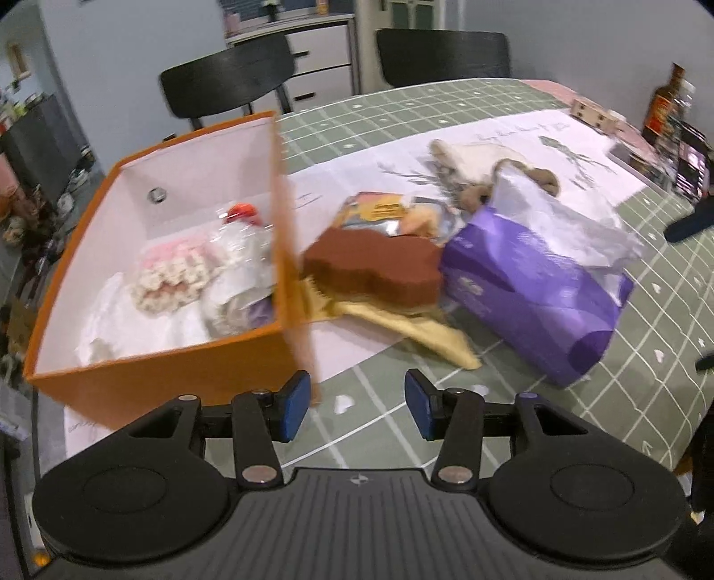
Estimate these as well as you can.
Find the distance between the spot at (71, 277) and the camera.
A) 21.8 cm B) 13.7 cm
A) 21.8 cm

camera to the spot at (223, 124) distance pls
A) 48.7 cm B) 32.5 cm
B) 32.5 cm

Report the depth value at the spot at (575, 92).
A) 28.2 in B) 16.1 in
A) 28.2 in

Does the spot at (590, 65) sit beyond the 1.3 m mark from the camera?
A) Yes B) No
B) No

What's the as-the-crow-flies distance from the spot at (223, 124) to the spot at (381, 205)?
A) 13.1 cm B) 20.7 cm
B) 20.7 cm

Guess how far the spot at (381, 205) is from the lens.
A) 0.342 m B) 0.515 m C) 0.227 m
A) 0.342 m

